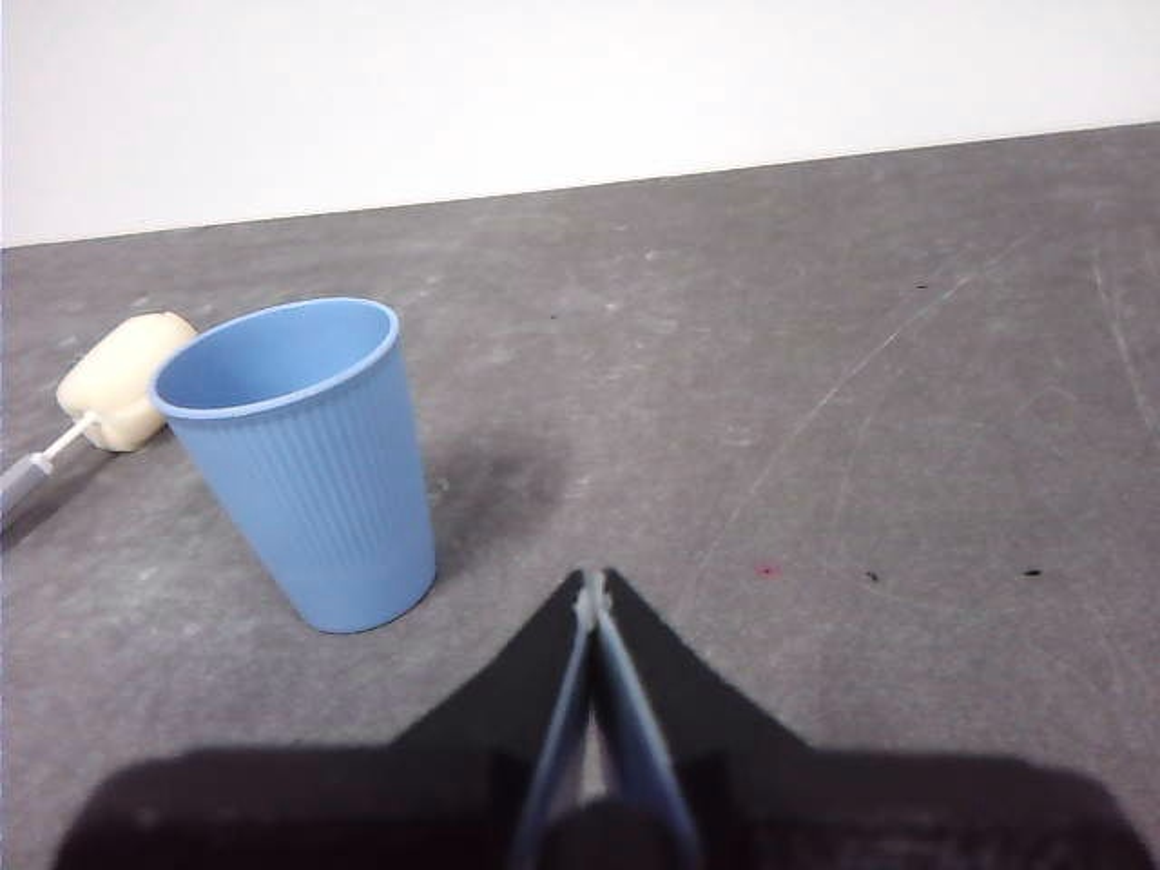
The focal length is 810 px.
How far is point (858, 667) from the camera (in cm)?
26.0
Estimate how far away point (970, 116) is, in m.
0.682
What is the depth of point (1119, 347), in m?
0.390
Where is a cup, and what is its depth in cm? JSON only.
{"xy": [283, 399], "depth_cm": 23.4}
